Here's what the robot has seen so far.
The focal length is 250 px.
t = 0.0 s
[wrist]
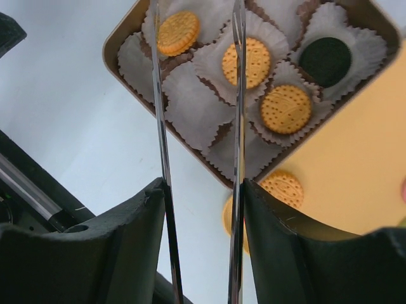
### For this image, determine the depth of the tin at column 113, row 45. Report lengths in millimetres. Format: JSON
{"result_mm": 225}

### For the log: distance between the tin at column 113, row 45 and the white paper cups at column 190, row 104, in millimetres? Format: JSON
{"result_mm": 88}

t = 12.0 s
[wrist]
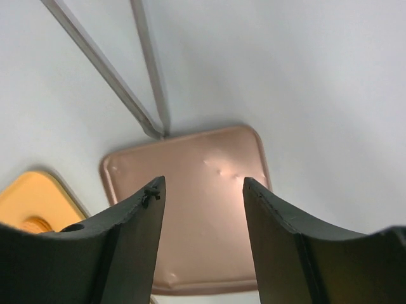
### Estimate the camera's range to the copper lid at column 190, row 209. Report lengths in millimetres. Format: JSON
{"result_mm": 279}

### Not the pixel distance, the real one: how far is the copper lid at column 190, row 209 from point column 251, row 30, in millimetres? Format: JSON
{"result_mm": 193}

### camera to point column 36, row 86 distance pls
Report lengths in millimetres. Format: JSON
{"result_mm": 285}

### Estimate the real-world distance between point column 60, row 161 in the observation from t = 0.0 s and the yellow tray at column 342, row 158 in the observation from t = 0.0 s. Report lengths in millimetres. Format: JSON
{"result_mm": 324}

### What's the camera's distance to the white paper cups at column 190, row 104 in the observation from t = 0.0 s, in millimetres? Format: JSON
{"result_mm": 247}

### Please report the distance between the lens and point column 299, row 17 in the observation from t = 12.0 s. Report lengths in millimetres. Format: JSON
{"result_mm": 215}

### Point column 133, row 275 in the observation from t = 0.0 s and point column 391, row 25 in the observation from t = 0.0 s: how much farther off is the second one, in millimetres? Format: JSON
{"result_mm": 106}

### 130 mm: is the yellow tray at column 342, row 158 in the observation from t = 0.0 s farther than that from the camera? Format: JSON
{"result": true}

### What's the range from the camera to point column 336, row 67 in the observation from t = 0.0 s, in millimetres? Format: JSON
{"result_mm": 232}

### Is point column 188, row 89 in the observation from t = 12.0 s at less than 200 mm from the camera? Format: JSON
{"result": false}

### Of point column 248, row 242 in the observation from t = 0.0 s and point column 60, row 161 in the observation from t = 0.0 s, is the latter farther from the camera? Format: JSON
{"result": true}

